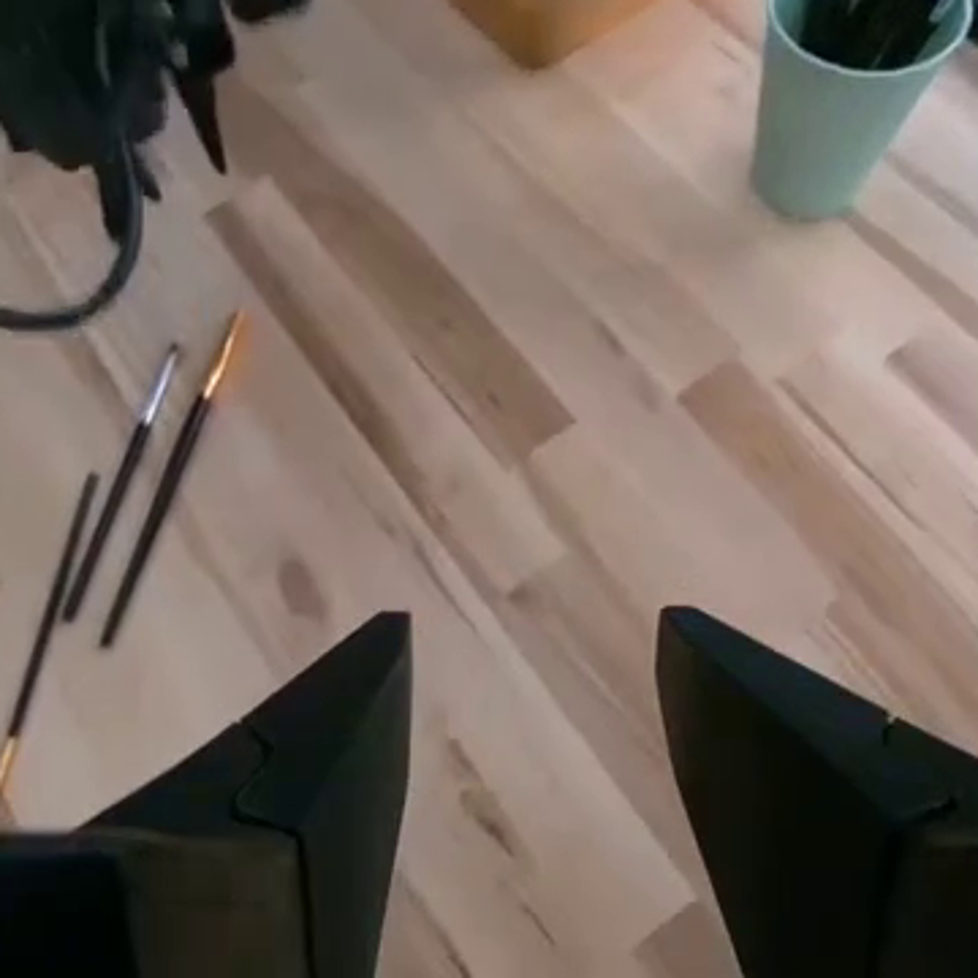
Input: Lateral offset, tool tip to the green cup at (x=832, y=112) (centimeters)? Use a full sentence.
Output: Measured left/right from the fingertips, the green cup at (x=832, y=112) sits 15.0 cm to the right.
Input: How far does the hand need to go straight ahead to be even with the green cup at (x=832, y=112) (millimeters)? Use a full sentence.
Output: Moving straight along its axis, the tool tip reaches the level of the green cup at (x=832, y=112) after 318 mm.
